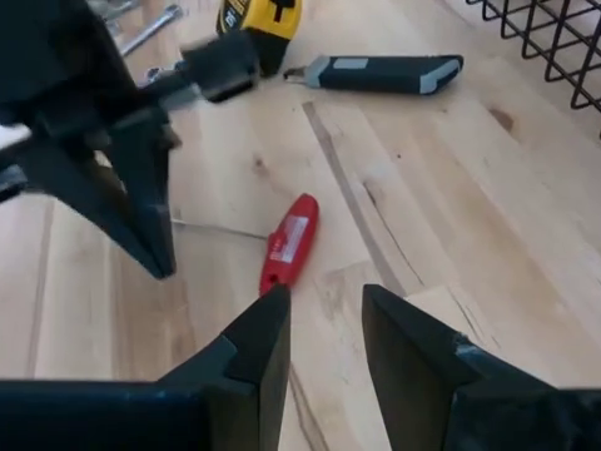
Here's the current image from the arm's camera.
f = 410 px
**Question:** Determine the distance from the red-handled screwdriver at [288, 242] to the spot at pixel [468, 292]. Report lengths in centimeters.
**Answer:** ~11.1 centimeters

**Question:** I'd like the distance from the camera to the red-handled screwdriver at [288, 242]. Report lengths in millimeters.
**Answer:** ~258 millimeters

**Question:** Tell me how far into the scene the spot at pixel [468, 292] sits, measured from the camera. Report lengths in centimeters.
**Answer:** ~23.7 centimeters

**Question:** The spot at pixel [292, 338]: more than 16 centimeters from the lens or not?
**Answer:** yes

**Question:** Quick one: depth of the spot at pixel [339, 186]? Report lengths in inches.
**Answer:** ~11.6 inches

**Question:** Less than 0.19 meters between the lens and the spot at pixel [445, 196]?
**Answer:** no

